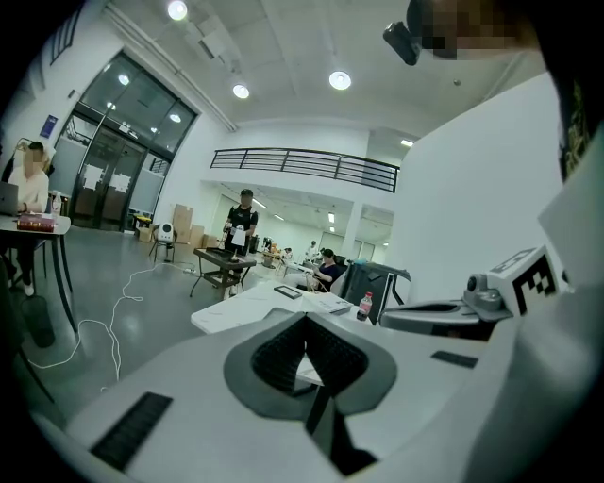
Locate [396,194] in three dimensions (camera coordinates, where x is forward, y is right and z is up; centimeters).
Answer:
(287.1, 217.8, 110.6)

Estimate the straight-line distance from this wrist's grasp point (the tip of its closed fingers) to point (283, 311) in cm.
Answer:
55.6

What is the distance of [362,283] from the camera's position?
1.48 metres

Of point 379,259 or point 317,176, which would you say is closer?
point 317,176

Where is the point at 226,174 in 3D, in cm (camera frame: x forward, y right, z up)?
(405.3, -246.4, 219.0)

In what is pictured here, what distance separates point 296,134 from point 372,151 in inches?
95.99

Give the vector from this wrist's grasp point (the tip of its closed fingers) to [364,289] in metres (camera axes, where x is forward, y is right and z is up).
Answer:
(1.335, 0.667, -0.460)

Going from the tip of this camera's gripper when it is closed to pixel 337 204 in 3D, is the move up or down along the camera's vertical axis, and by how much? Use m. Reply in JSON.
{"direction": "up", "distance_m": 1.138}

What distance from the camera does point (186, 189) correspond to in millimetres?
3885

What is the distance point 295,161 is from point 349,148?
155.6 cm

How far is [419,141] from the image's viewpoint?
1.86 metres

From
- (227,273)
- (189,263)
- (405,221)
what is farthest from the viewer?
(189,263)

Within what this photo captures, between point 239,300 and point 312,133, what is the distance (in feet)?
15.82

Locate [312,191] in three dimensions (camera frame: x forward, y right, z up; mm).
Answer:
(3319, 239, 1242)

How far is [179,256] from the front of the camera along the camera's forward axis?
281.2 centimetres

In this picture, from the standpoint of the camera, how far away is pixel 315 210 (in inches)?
206.90

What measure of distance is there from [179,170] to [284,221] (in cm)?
463.7

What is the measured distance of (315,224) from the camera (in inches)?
255.72

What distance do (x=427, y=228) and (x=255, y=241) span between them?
644.2cm

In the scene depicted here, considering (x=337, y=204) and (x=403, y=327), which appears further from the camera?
(x=337, y=204)

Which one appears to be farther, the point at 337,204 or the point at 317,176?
the point at 337,204

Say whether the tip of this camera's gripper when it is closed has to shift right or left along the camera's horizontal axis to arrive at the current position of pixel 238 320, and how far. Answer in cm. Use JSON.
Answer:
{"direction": "left", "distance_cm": 23.8}

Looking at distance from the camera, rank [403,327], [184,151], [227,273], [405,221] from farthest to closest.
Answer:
[184,151], [405,221], [227,273], [403,327]

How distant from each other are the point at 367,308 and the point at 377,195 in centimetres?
300.8

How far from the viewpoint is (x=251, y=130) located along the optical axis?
429.0cm

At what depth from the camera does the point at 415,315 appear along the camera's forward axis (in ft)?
0.37

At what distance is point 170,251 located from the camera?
247.5 centimetres
